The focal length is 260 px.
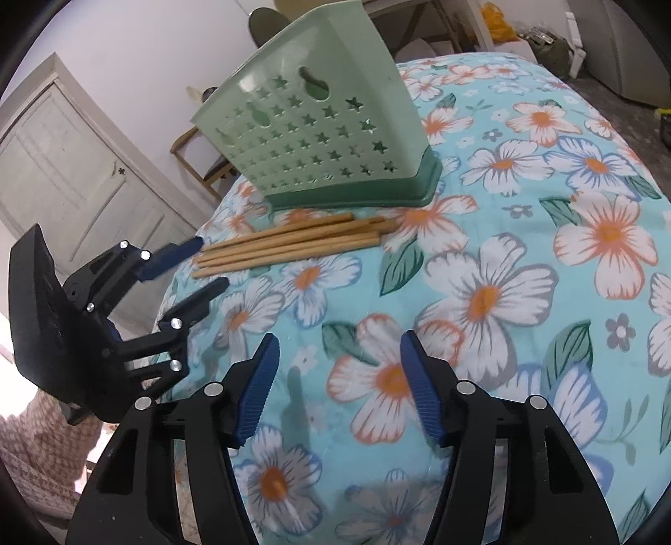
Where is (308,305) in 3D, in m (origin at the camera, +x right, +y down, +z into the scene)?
(-0.021, 0.019, 0.158)

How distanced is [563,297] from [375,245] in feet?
0.366

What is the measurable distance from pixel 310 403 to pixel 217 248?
22.3 cm

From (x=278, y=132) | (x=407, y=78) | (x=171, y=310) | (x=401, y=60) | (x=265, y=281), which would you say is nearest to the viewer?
(x=171, y=310)

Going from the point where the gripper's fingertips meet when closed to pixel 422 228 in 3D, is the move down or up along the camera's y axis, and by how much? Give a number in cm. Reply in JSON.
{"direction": "up", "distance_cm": 6.4}

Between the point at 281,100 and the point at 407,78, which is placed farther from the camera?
the point at 407,78

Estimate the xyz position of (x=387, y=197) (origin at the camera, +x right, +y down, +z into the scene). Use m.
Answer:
(0.031, -0.055, 0.176)

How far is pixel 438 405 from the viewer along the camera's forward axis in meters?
0.068

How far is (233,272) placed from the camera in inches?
9.05

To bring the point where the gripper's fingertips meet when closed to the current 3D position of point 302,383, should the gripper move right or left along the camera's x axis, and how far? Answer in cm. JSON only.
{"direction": "left", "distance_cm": 2.3}

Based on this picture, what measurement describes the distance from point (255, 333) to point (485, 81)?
33.9 centimetres

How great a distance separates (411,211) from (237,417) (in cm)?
14.8

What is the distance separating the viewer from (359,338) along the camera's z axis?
0.128m

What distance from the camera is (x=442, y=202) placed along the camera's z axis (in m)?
0.152

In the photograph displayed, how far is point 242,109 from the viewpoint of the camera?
151 millimetres

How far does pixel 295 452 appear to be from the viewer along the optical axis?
10.7cm

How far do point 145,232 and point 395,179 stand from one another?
1.751 metres

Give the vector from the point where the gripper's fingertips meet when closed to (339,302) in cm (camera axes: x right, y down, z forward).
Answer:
(-0.3, -2.1, 1.8)

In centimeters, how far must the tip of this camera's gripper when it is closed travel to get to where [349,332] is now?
0.8

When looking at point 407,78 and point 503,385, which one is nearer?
point 503,385

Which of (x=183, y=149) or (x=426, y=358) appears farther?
(x=183, y=149)

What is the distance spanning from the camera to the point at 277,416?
125mm

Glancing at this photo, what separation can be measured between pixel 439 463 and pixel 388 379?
46 mm

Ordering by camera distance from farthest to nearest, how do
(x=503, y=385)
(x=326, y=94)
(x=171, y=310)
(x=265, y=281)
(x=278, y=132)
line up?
(x=265, y=281) > (x=278, y=132) > (x=171, y=310) > (x=326, y=94) > (x=503, y=385)

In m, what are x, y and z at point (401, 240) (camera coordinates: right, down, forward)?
(0.035, -0.021, 0.149)

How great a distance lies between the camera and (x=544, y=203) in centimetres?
10.8

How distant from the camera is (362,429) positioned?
3.94 inches
